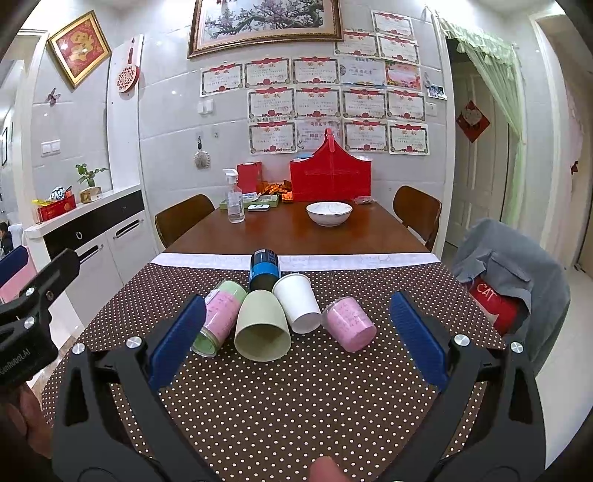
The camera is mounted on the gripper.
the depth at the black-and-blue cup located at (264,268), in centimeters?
It's roughly 43.4 centimeters from the lens.
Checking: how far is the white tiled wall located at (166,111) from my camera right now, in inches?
About 45.9 inches from the camera.
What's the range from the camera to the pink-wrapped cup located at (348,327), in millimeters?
The camera is 293 millimeters from the pink-wrapped cup located at (348,327).
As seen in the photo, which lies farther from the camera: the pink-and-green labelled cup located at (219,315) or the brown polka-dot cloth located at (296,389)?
The pink-and-green labelled cup lies farther out.
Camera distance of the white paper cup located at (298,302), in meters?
0.346 meters, roughly.
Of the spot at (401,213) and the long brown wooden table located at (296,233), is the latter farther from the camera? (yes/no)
No.
